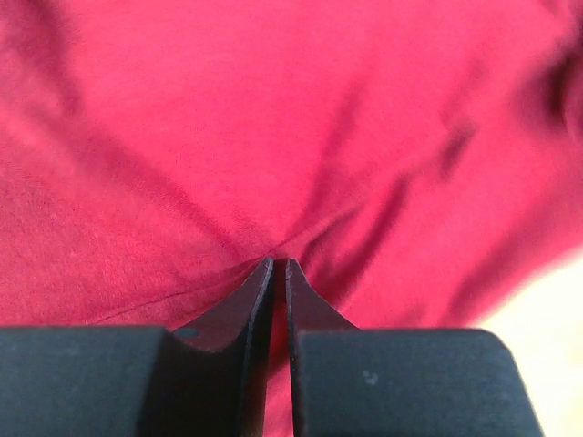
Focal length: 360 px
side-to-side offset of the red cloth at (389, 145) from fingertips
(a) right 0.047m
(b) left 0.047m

a

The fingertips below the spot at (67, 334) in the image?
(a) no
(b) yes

a

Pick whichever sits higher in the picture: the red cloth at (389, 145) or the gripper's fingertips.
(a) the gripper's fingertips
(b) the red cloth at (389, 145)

b

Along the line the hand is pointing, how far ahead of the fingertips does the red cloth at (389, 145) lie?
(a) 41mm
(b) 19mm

a

